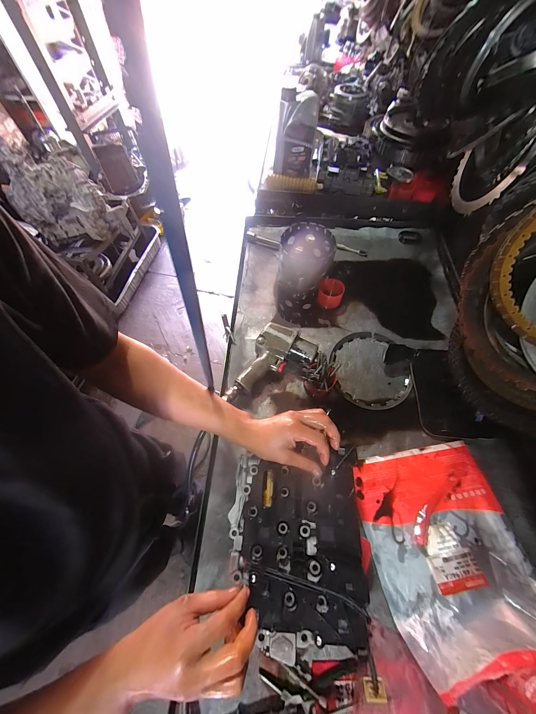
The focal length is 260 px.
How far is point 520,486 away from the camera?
487 millimetres

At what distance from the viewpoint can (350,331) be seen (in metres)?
0.654

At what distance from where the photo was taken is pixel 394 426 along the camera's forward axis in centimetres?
55.3

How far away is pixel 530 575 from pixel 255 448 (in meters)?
0.492

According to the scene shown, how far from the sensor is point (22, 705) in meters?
0.242

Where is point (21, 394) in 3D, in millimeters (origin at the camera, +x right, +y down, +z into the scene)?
(-191, 29, 202)

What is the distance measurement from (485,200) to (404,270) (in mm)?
610

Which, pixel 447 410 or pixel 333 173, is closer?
pixel 447 410

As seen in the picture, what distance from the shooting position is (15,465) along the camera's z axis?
0.653ft

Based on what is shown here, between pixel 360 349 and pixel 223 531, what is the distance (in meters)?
0.484

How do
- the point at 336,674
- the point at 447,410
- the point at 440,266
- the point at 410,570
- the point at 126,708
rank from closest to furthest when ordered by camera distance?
the point at 126,708
the point at 336,674
the point at 410,570
the point at 447,410
the point at 440,266

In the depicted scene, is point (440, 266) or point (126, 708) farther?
point (440, 266)

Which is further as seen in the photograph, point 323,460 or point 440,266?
point 440,266

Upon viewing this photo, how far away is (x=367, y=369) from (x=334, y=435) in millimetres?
278

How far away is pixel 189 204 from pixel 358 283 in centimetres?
201.7

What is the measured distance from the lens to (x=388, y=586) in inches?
16.03

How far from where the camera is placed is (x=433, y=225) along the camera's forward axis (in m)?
0.839

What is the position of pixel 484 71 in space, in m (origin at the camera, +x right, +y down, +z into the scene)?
(0.366, -0.481, 0.443)

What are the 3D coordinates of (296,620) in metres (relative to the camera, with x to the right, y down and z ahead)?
(0.035, 0.322, 0.308)

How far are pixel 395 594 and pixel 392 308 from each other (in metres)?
1.071

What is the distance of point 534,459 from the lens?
0.492 meters

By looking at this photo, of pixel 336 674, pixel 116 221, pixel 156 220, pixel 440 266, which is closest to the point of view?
pixel 336 674

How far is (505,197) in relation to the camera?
1.368ft
